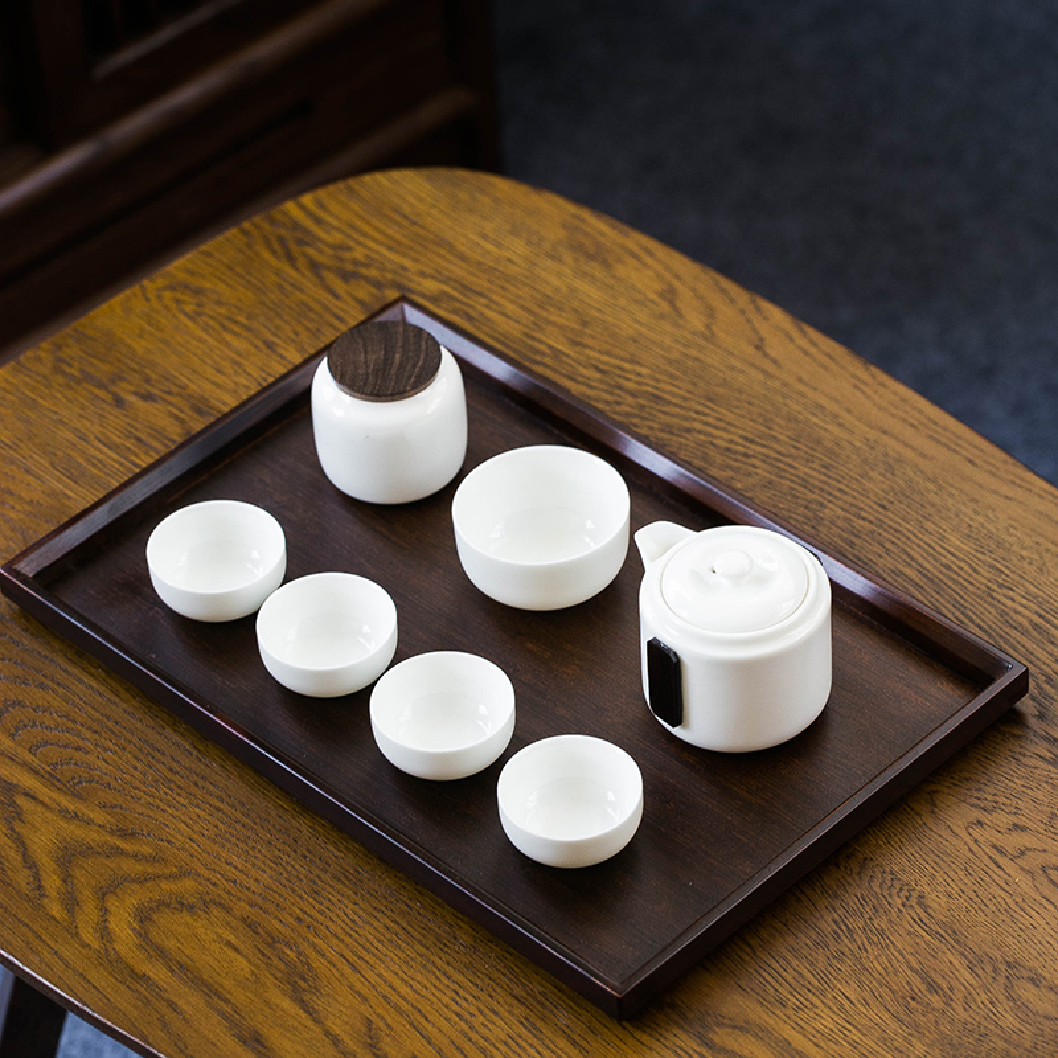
Along the viewing direction, how far away is the white tea bowl seen at (x=541, y=525) (cm)? 126.3 cm.
what's the real distance the white porcelain teapot seen at (x=733, y=635) to the small white teacup seen at (x=570, y=800)
[cm] About 11.1 cm apart.
I'm checking: the white porcelain teapot further than 200 cm from the camera? Yes or no? no
how far away is the teapot lid seen at (x=735, y=579) from the white tea caddy seen at (x=389, y=413)
[cm] It comes to 22.7 cm.
